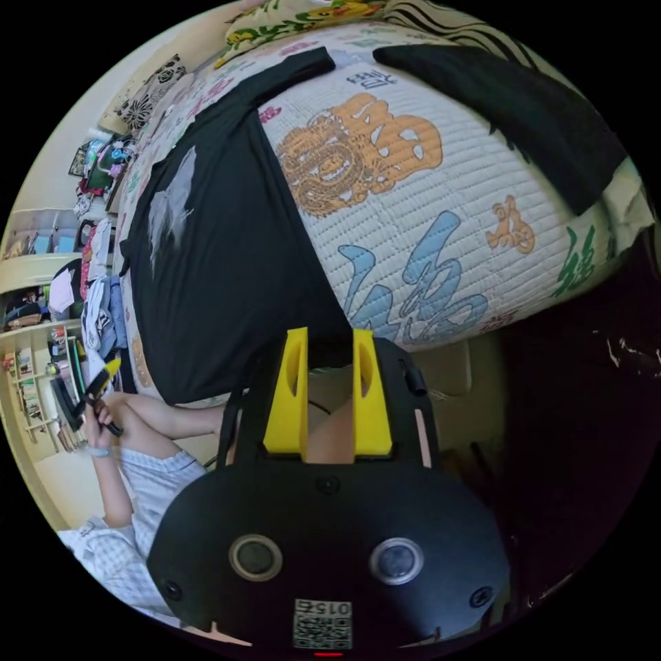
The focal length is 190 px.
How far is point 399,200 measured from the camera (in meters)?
0.120

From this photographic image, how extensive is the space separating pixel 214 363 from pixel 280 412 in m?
0.199

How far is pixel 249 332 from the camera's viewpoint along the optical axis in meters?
0.193

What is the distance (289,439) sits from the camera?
0.060m

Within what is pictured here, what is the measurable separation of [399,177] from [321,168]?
7.0 cm

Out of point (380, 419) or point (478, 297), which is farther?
point (478, 297)

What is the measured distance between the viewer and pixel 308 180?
0.142 meters

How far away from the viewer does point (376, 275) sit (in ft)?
0.448

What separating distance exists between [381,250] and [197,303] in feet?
0.720

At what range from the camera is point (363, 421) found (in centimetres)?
6.7

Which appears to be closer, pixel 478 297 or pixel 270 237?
pixel 478 297

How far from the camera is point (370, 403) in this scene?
0.073m

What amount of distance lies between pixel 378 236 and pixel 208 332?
21.4 cm

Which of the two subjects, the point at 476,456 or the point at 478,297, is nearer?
the point at 478,297

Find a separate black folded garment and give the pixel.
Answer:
(509,110)

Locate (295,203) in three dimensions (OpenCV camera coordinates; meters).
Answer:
(-0.031, -0.117, 0.148)

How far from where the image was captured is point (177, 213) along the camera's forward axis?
20.7cm

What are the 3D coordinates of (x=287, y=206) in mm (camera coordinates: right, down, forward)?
(-39, -115, 150)
